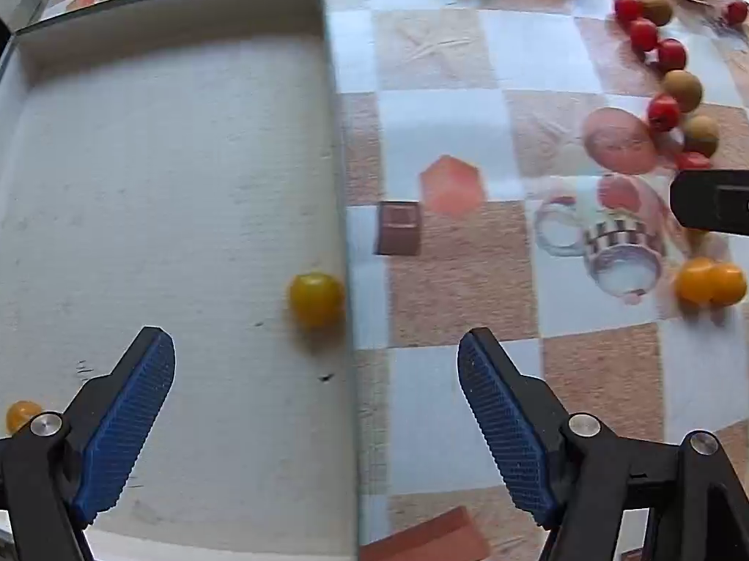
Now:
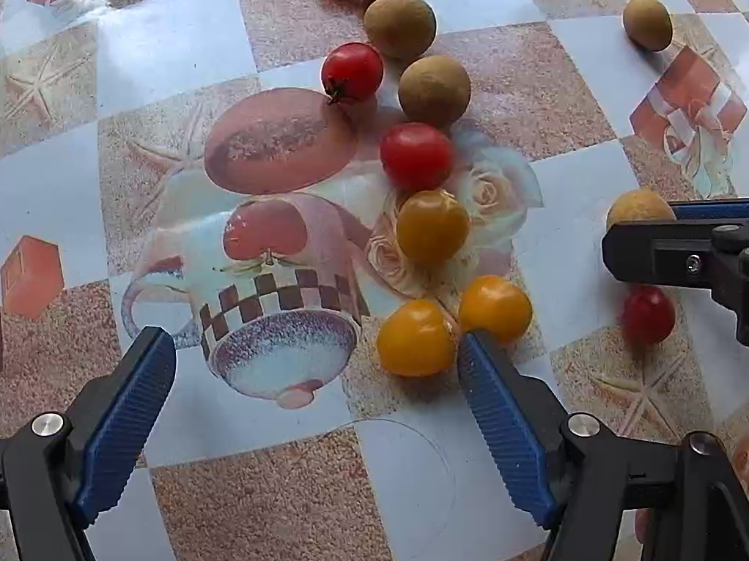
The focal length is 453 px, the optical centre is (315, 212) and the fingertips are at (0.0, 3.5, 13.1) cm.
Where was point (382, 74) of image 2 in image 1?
[677, 118]
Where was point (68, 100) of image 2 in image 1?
[470, 65]
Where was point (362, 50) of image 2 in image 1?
[670, 101]
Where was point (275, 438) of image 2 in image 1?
[619, 323]
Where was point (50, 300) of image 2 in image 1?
[474, 207]
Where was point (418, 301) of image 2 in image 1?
[697, 251]
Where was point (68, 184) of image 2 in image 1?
[481, 127]
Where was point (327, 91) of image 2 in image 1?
[649, 120]
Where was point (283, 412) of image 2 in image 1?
[625, 306]
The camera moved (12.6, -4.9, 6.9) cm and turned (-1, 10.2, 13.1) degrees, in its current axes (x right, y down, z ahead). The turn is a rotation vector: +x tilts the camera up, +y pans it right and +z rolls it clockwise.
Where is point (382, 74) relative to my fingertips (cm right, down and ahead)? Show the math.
Match in image 1: (677, 118)
Lens distortion: too large to triangulate
Depth by eye ≈ 14.9 cm
Right of the camera ≈ 2.3 cm
Down from the camera ≈ -4.7 cm
Offset = (right, down, depth) - fingertips = (2.3, -4.7, 14.9) - (0.0, 3.5, 13.1) = (2.3, -8.2, 1.8) cm
Between the fingers? no
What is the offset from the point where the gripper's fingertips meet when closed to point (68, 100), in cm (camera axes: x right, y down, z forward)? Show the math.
Match in image 1: (470, 65)
Lens distortion: too large to triangulate
Depth by eye ≈ 16.6 cm
Right of the camera ≈ -10.4 cm
Down from the camera ≈ -4.7 cm
Offset = (right, down, depth) - fingertips = (-10.4, -4.7, 16.6) - (0.0, 3.5, 13.1) = (-10.4, -8.2, 3.5) cm
Between the fingers? no
